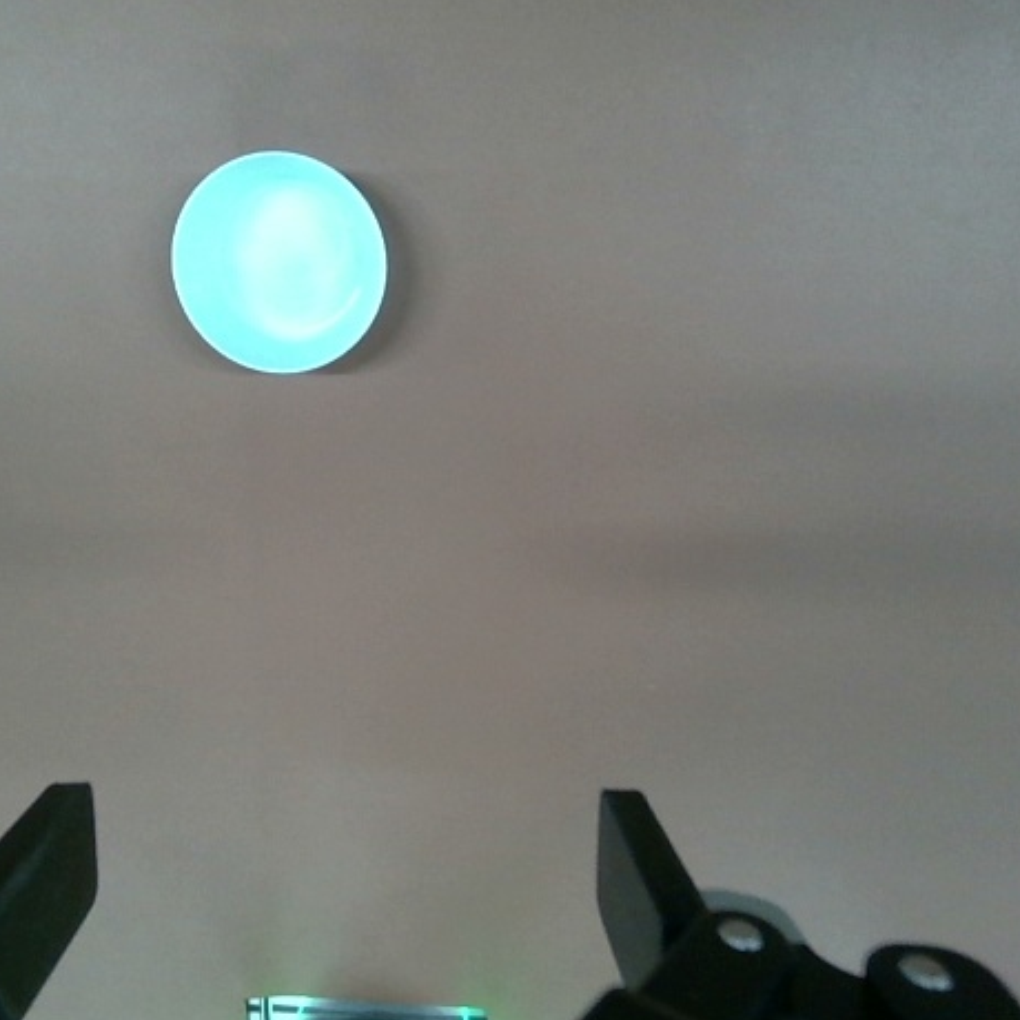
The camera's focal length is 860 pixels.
**Question:** Planning a pinch grasp on the blue bowl: how wide is it?
**Answer:** approx. 11.9 cm

**Question:** Camera-to-blue bowl range?
**Answer:** approx. 51.3 cm

